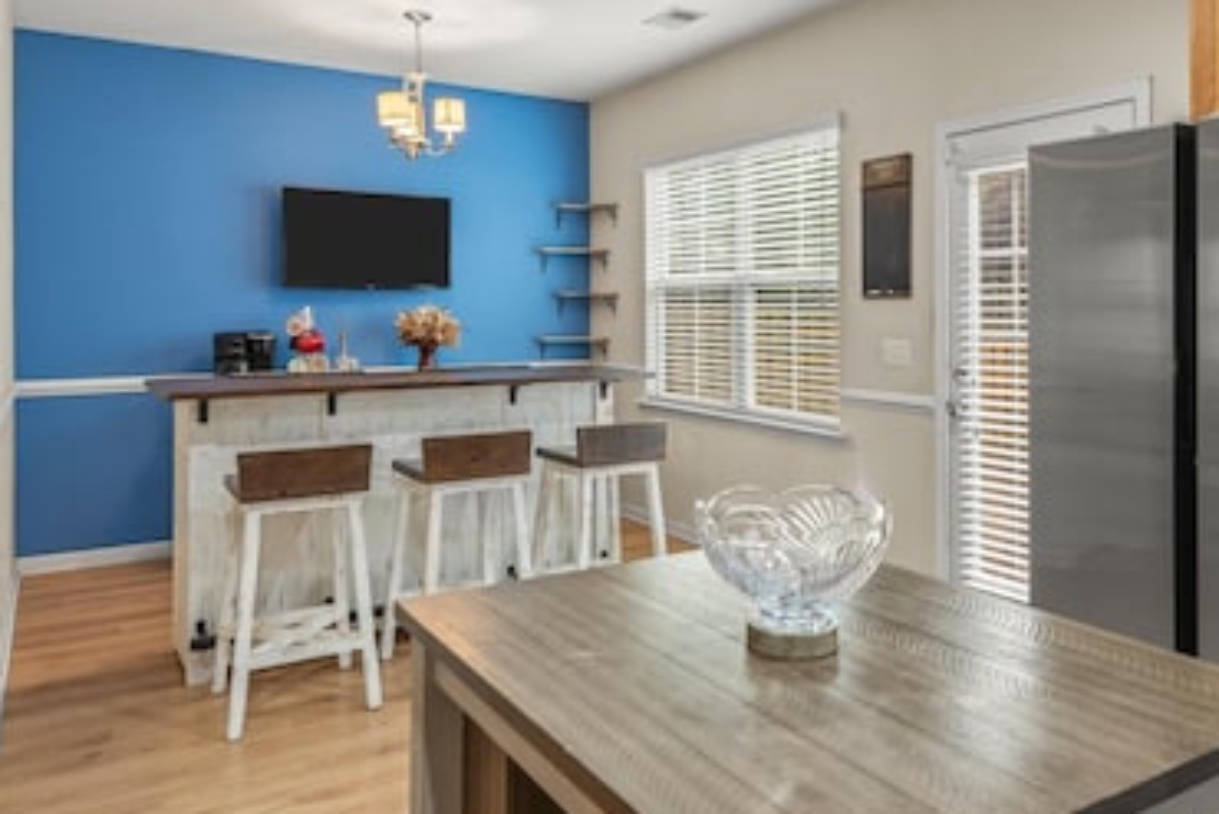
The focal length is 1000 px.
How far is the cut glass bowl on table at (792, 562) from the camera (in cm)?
140.0
